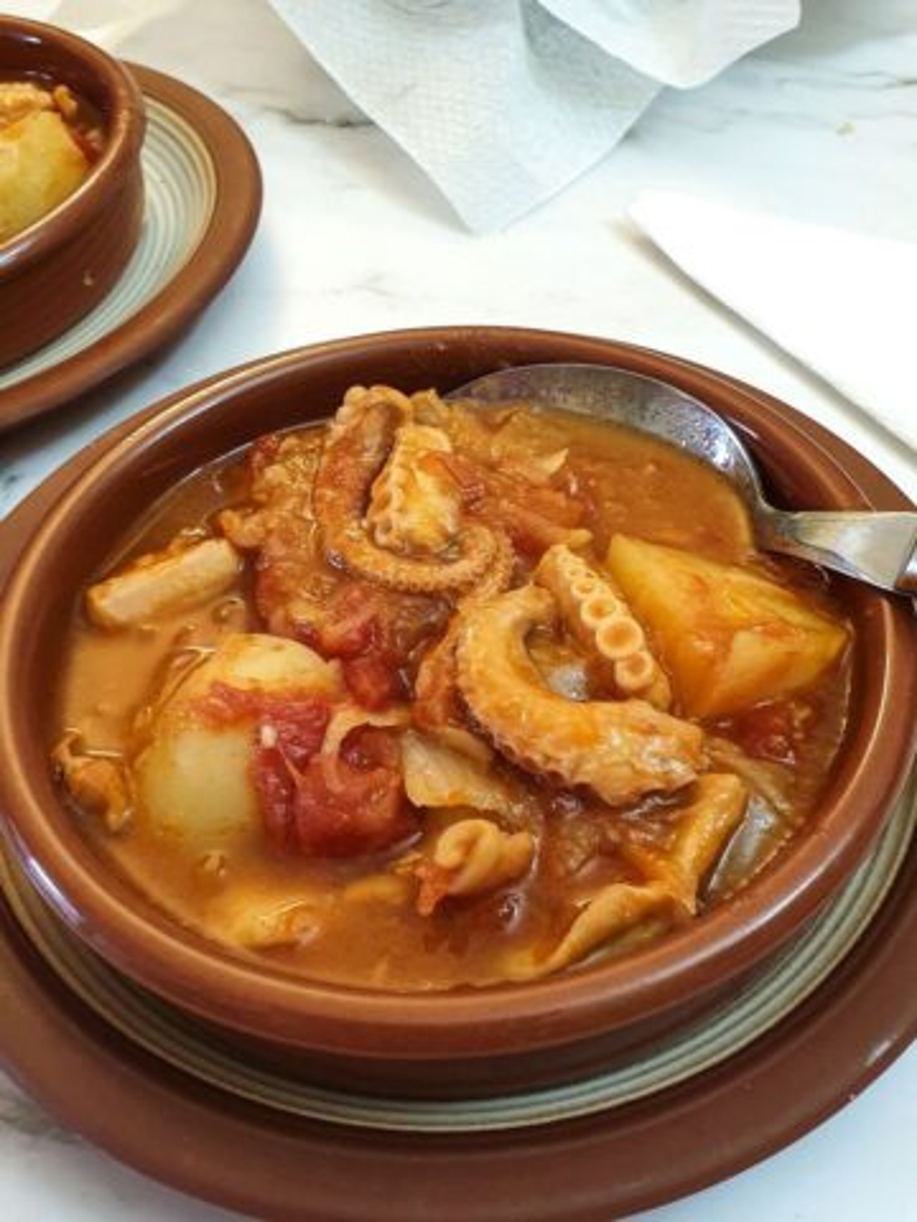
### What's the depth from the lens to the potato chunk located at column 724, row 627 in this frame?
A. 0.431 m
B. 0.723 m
A

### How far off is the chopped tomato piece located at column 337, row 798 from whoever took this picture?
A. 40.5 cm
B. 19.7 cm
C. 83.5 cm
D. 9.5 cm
A

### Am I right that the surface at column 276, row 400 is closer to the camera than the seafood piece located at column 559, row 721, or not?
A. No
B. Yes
A

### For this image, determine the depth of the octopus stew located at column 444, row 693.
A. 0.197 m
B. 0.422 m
B

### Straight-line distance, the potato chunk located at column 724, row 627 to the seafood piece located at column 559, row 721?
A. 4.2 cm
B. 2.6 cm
A

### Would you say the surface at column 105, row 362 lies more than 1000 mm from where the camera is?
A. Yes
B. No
B

